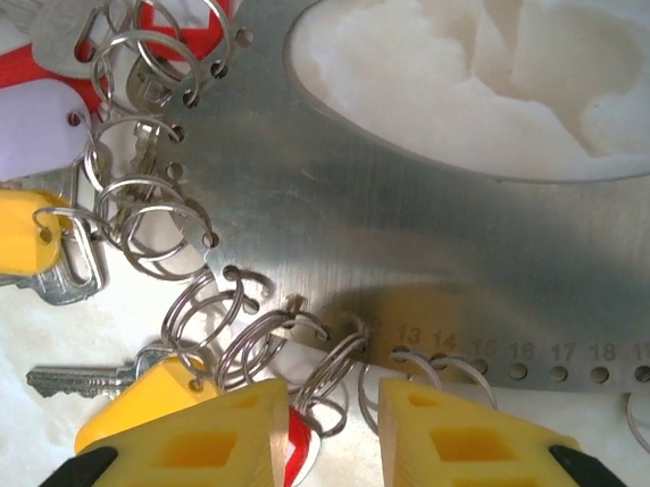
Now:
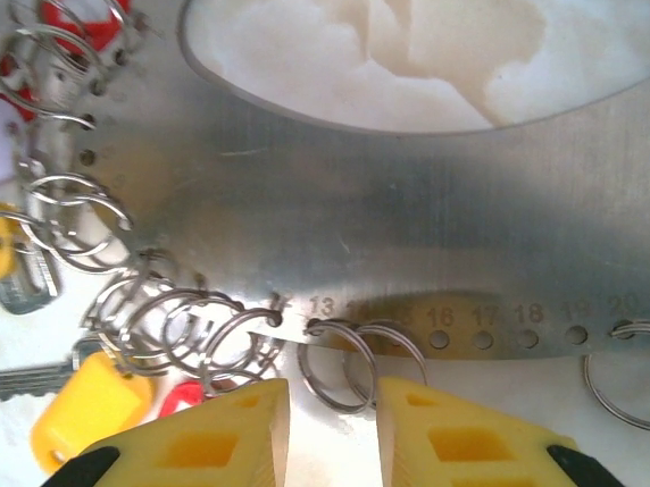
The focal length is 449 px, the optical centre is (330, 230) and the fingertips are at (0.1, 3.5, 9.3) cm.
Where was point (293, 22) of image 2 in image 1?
[400, 32]
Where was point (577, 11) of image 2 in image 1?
out of view
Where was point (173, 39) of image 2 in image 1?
[277, 57]
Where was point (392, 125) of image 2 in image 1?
[490, 146]
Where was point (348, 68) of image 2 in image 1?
[450, 83]
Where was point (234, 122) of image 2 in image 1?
[335, 149]
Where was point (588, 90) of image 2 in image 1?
out of view
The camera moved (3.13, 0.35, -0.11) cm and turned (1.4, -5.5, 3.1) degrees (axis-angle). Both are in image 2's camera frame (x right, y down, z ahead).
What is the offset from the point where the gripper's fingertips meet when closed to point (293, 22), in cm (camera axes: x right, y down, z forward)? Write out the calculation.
Match in image 1: (400, 32)
Lens distortion: small
Corrected for the turn = (400, 32) rotated by (-1.4, 5.5, -3.1) degrees = (433, 37)
Shift in x = 433 − 293 = 140 px
Pixels from centre = 433 − 330 = 103 px
Depth = (focal length × move right − pixels from centre × move ahead) ÷ shift = (449 × 3.13 − 103 × (-0.11)) ÷ 140 = (1405.37 − (-11.33)) ÷ 140 = 1416.7 ÷ 140 = 10.1 cm
Right of the camera = (x − centre x) × depth ÷ focal length = (293 − 330) × 10.1 ÷ 449 = -0.8 cm
Down from the camera = (y − centre y) × depth ÷ focal length = (22 − 230) × 10.1 ÷ 449 = -4.7 cm
From the fingertips = (right, down, depth) − fingertips = (-0.8, -4.7, 10.1) − (0.1, 3.5, 9.3) = (-0.9, -8.2, 0.8) cm
Between the fingers? no
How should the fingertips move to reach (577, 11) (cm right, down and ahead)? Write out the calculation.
Match in image 1: out of view, so can't triangulate
Depth by eye ≈ 9.3 cm
Right of the camera = (x − centre x) × depth ÷ focal length = (577 − 330) × 9.3 ÷ 449 = 5.1 cm
Down from the camera = (y − centre y) × depth ÷ focal length = (11 − 230) × 9.3 ÷ 449 = -4.5 cm
From the fingertips = (right, down, depth) − fingertips = (5.1, -4.5, 9.3) − (0.1, 3.5, 9.3) = (5.0, -8.0, 0.0) cm
Between the fingers? no
